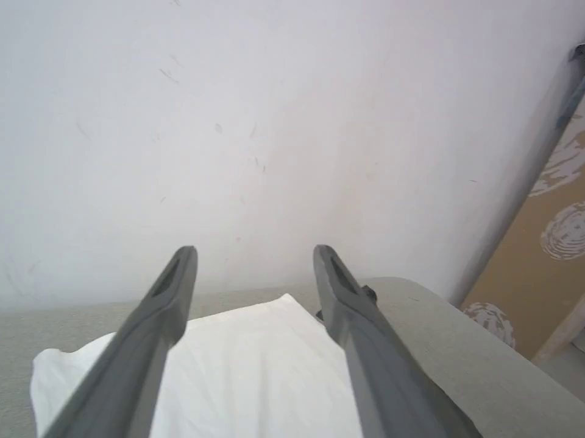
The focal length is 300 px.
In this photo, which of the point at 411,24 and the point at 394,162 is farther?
the point at 394,162

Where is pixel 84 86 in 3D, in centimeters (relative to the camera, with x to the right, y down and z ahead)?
(-28.4, -18.2, 37.6)

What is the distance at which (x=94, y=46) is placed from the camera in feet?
1.188

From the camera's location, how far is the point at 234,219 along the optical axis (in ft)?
1.857

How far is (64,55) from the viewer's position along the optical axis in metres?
0.352

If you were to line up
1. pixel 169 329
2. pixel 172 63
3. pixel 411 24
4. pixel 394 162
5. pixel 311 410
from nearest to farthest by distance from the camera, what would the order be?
pixel 169 329
pixel 311 410
pixel 172 63
pixel 411 24
pixel 394 162

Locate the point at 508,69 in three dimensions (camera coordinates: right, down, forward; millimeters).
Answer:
(483, -336, 683)

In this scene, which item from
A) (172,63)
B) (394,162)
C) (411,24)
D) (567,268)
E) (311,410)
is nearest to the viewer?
(311,410)

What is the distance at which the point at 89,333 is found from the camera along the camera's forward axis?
1.136 feet

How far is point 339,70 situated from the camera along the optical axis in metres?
0.520

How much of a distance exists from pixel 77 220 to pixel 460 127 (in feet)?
2.591

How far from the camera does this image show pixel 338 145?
0.586 m

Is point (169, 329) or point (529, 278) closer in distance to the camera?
point (169, 329)

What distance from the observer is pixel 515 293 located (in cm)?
97.3

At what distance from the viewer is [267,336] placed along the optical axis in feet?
1.348

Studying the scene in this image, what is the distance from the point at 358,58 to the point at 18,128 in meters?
0.537

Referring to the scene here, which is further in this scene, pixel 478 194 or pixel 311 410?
pixel 478 194

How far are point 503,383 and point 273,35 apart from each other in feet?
2.031

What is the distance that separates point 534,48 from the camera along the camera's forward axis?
2.209 feet

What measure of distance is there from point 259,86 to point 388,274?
59.0 centimetres

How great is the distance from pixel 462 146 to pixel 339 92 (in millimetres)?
371

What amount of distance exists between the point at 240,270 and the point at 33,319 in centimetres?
35.2

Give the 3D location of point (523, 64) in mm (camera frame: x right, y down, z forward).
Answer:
(517, -347, 684)
